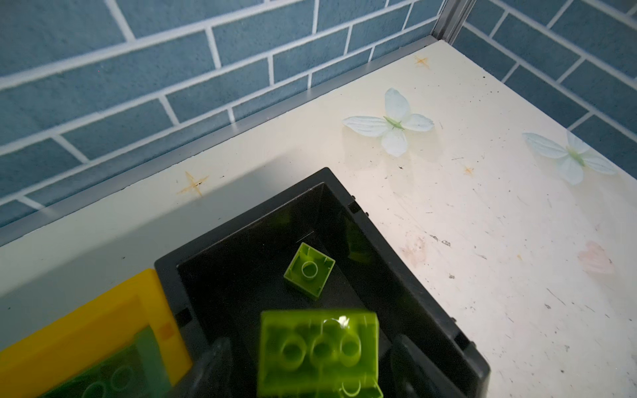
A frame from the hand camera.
Query: Which side edge of the frame is the dark green lego at pixel 103,375 closest to: right or left?
Result: left
Query: If the black container at pixel 431,310 were slid straight up to the top edge of the photo, would it still be in the left half?
Result: no
Query: In a selfie-style mirrored version of this photo, is the dark green lego at pixel 103,375 on the left side?
Result: no
